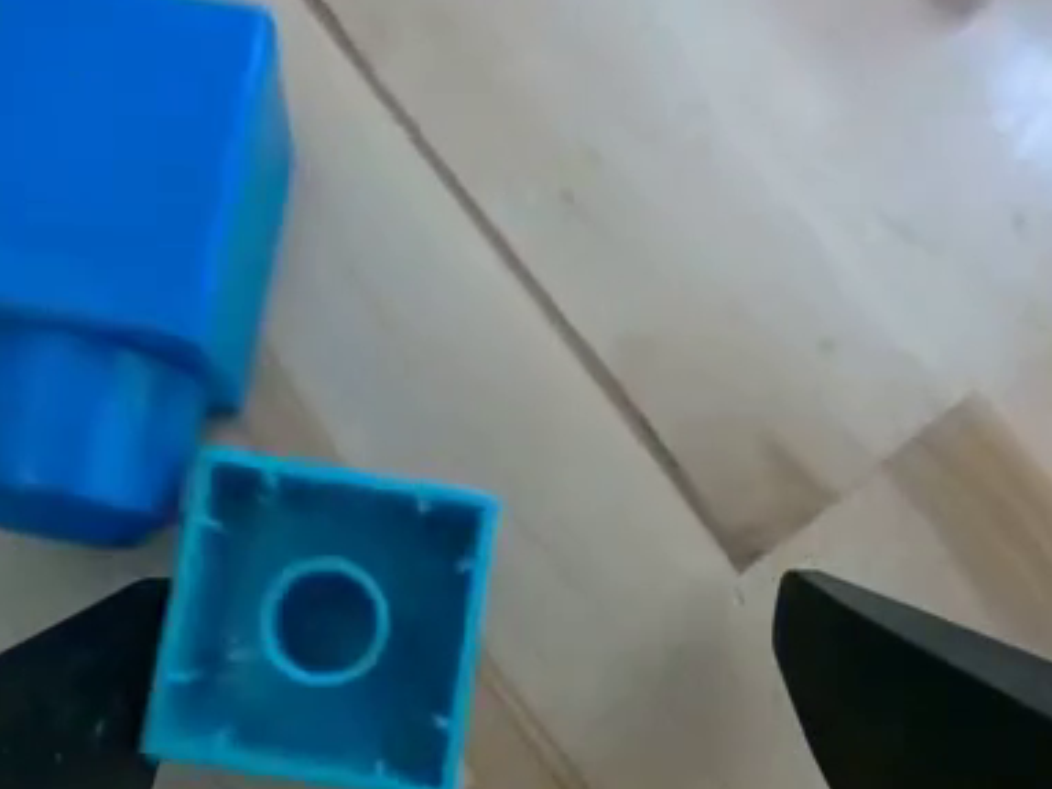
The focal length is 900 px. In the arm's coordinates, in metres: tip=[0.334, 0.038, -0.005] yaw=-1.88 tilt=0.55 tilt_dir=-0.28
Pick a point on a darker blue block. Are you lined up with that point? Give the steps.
Darker blue block: pixel (105, 232)
Where the gripper would land: (499, 627)
Gap right in the image: about -0.042 m
Gap up in the image: about 0.038 m
Image right, in the arm's axes = (cos(yaw), sin(yaw)) = (cos(-1.88), sin(-1.88)) = (-0.304, -0.953)
Image up, in the arm's axes = (-sin(yaw), cos(yaw)) = (0.953, -0.304)
Move = gap right * image right + gap up * image up = -0.042 * (-0.304, -0.953) + 0.038 * (0.953, -0.304) = (0.049, 0.028) m
New position = tip + move = (0.334, 0.038) + (0.049, 0.028) = (0.383, 0.066) m
Distance to move = sqrt(0.049^2 + 0.028^2) = 0.056 m
Lined up (within 0.02 m)? 0.056 >= 0.02, so no
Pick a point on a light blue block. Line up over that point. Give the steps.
Light blue block: pixel (325, 630)
Where the gripper would land: (499, 627)
Gap right in the image: about -0.021 m
Gap up in the image: about 0.000 m
Image right, in the arm's axes = (cos(yaw), sin(yaw)) = (cos(-1.88), sin(-1.88)) = (-0.304, -0.953)
Image up, in the arm's axes = (-sin(yaw), cos(yaw)) = (0.953, -0.304)
Move = gap right * image right + gap up * image up = -0.021 * (-0.304, -0.953) + 0.000 * (0.953, -0.304) = (0.006, 0.020) m
New position = tip + move = (0.334, 0.038) + (0.006, 0.020) = (0.340, 0.058) m
Distance to move = sqrt(0.006^2 + 0.020^2) = 0.021 m
Lined up before moving (within 0.02 m)? 0.021 >= 0.02, so no
